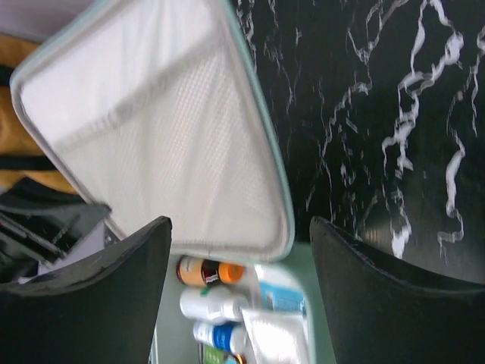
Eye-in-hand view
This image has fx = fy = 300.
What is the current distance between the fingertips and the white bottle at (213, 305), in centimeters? I'd put it at 26.5cm.
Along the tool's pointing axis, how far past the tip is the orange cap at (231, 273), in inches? That'd be 2.8in.
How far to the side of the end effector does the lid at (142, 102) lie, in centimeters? It comes to 8.0cm to the left.
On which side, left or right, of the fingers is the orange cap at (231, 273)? Left.
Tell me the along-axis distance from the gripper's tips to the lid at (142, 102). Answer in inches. 4.7in ahead.
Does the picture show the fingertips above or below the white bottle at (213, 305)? The fingertips appear above the white bottle at (213, 305) in the picture.
